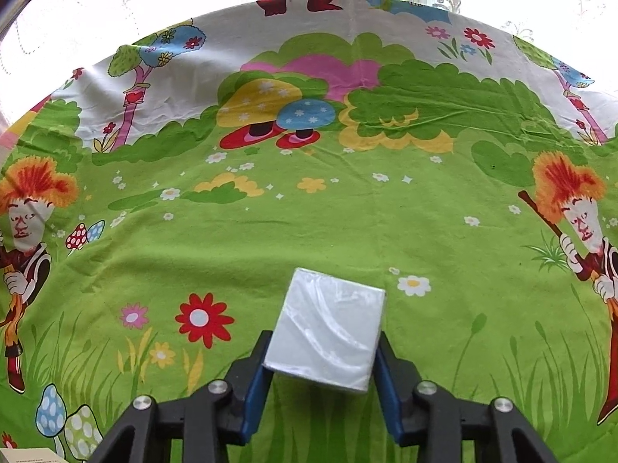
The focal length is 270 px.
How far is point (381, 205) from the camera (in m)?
0.181
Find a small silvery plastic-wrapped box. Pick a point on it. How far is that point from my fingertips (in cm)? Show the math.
Where the fingertips would meet: at (326, 340), depth ≈ 12.9 cm
Small silvery plastic-wrapped box: at (325, 337), depth ≈ 9.7 cm
Ahead = object depth - fingertip depth = 9.7 - 12.9 = -3.2 cm
Right of the fingertips ≈ -0.1 cm
Down from the fingertips ≈ -1.0 cm
Total distance = sqrt(ahead^2 + right^2 + down^2) = sqrt((-3.2)^2 + (-0.1)^2 + (-1.0)^2) = 3.4 cm
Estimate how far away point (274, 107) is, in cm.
22.6
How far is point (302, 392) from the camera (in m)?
0.123
